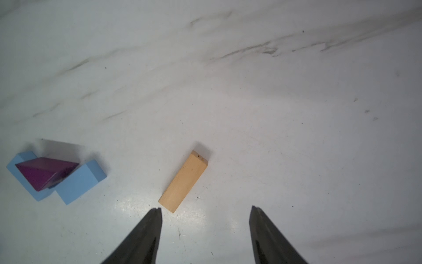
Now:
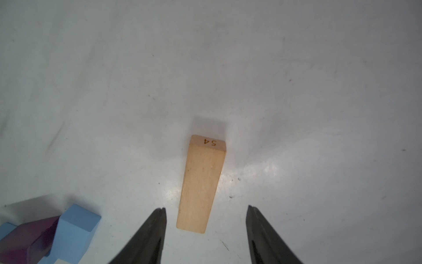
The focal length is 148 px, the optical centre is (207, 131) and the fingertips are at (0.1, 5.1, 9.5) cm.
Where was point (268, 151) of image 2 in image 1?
[228, 177]
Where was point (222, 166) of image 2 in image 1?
[201, 173]
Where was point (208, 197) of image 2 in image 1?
[186, 188]
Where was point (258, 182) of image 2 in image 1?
[217, 194]
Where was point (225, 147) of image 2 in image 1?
[207, 164]
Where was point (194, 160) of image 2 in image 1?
[189, 162]
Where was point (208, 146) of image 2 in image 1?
[199, 158]
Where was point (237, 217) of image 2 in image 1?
[196, 213]
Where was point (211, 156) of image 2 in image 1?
[199, 164]
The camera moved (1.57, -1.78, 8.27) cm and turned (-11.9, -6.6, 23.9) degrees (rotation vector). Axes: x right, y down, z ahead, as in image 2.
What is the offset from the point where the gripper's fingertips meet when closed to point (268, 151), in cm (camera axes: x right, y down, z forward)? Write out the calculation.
In image 1: (228, 177)
Lens distortion: small, but non-square pixels can throw off triangulation
Estimated depth ≈ 10.8 cm
Right of the camera = (x − centre x) × depth / focal length = (268 − 207) × 10.8 / 148 = 4.5 cm
Down from the camera = (y − centre y) × depth / focal length = (151 − 131) × 10.8 / 148 = 1.5 cm
From the fingertips = (right, down, depth) − fingertips = (4.5, 1.5, 10.8) − (0.1, 5.1, 9.5) = (4.4, -3.6, 1.3) cm
Between the fingers? no
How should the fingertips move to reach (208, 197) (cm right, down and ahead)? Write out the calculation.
In image 1: (186, 188)
Lens distortion: small
With the camera's turn undone = (186, 188) rotated by (11.9, 6.6, -23.9) degrees = (221, 156)
Disparity in y = 156 − 197 = -41 px
Pixels from centre = 156 − 131 = 25 px
Depth = (focal length × move down − pixels from centre × move ahead) / disparity = (148 × (-1.78) − 25 × 8.27) / (-41) = (-263.44 − 206.75) / (-41) = -470.19 / (-41) = 11.5 cm
Right of the camera ≈ 0.1 cm
Down from the camera ≈ 4.7 cm
From the fingertips = (right, down, depth) − fingertips = (0.1, 4.7, 11.5) − (0.1, 5.1, 9.5) = (0.0, -0.4, 2.0) cm
Between the fingers? no
